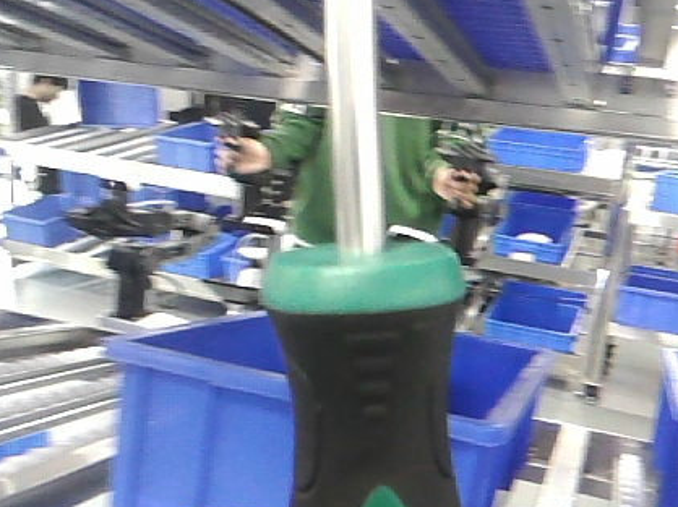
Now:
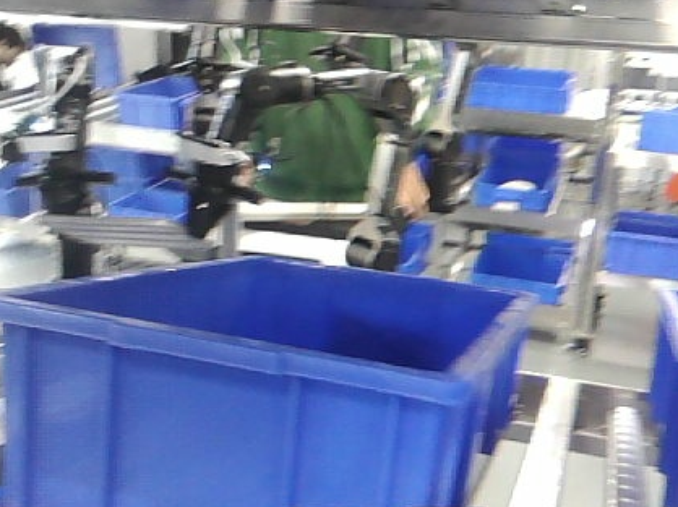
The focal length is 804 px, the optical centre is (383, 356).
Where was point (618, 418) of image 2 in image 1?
[623, 465]
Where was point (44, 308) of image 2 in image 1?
[161, 352]
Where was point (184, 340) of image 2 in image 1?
[274, 385]
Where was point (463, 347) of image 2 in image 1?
[495, 398]
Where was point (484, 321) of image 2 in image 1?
[510, 375]
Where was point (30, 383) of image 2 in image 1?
[141, 412]
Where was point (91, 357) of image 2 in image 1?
[195, 394]
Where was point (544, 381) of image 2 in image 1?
[557, 427]
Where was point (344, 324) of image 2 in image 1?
hidden
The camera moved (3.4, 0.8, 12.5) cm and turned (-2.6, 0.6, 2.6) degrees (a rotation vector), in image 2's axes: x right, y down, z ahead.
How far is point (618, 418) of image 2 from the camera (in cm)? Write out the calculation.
In image 1: (623, 465)
Lens distortion: small
With the camera's turn undone = (623, 465) rotated by (2.6, -0.6, -2.6) degrees = (617, 417)
Parallax in x = 617 - 618 = -1 px, too small to triangulate
Depth by eye: about 101.1 cm
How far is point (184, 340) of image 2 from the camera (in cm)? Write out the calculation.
In image 1: (274, 385)
Lens distortion: small
With the camera's turn undone = (274, 385) rotated by (2.6, -0.6, -2.6) degrees = (266, 354)
Parallax in x = 266 - 184 = 82 px
Pixels from centre = 266 - 383 = -117 px
Depth = (focal length * move right - pixels from centre * move ahead) / parallax = (804 * 3.4 - (-117) * 12.5) / 82 = (2733.6 - (-1462.5)) / 82 = 4196.1 / 82 = 51.2 cm
